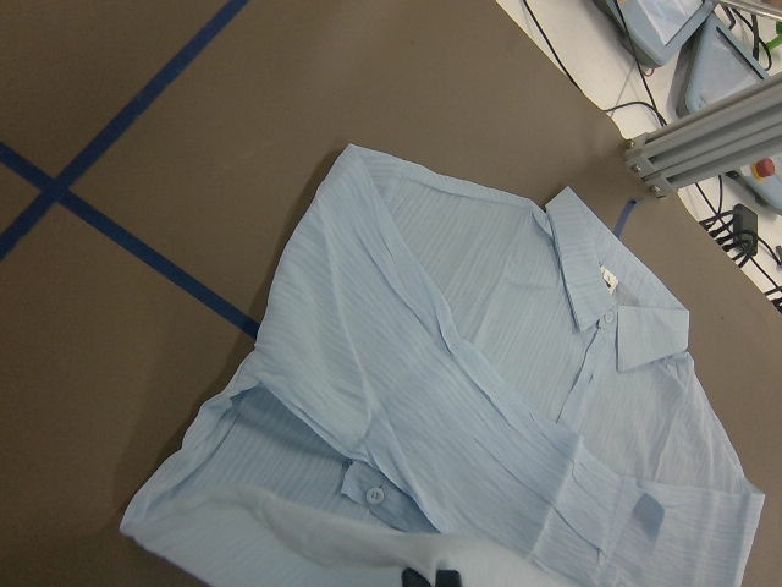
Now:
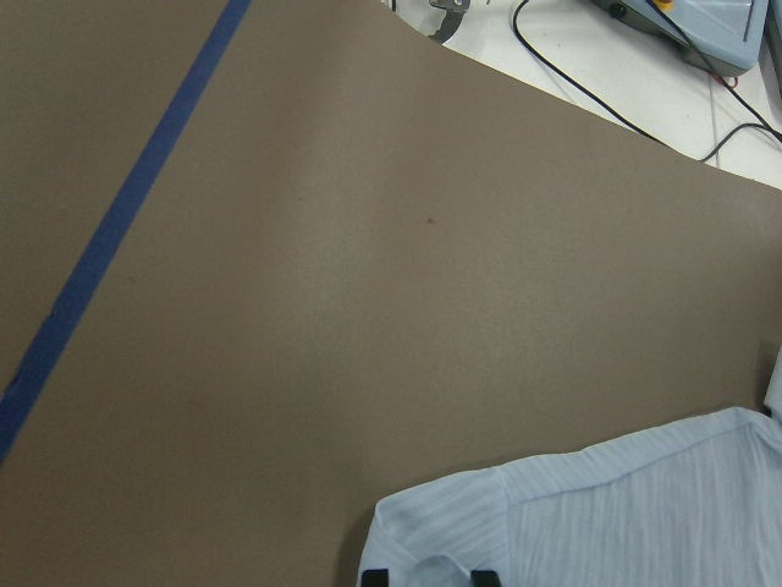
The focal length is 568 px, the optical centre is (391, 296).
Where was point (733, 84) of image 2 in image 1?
[648, 74]
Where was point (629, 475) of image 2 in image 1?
[461, 196]
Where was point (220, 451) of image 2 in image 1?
[287, 92]
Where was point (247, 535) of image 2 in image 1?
[289, 128]
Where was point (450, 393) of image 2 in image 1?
[393, 122]
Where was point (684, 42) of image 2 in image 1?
[624, 28]
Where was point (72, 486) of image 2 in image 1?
[226, 74]
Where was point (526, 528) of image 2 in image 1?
[405, 189]
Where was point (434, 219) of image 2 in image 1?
[414, 43]
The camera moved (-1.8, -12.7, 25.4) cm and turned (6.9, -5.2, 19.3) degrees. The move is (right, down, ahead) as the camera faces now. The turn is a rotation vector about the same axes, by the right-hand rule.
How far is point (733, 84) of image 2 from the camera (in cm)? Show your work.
In image 1: (648, 74)
Lens distortion: small
Corrected for the turn = (648, 74) rotated by (-6.9, 5.2, -19.3) degrees = (620, 63)
Disparity in x = 620 - 733 = -113 px
Pixels from centre = 620 - 391 = 229 px
Depth = (focal length × move right - pixels from centre × move ahead) / disparity = (568 × (-1.8) - 229 × 25.4) / (-113) = (-1022.4 - 5816.6) / (-113) = -6839 / (-113) = 60.5 cm
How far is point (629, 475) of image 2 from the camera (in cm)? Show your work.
In image 1: (461, 196)
Lens distortion: small
Corrected for the turn = (461, 196) rotated by (-6.9, 5.2, -19.3) degrees = (486, 237)
Disparity in y = 237 - 475 = -238 px
Pixels from centre = 237 - 296 = -59 px
Depth = (focal length × move down - pixels from centre × move ahead) / disparity = (568 × (-12.7) - (-59) × 25.4) / (-238) = (-7213.6 - (-1498.6)) / (-238) = -5715 / (-238) = 24.0 cm
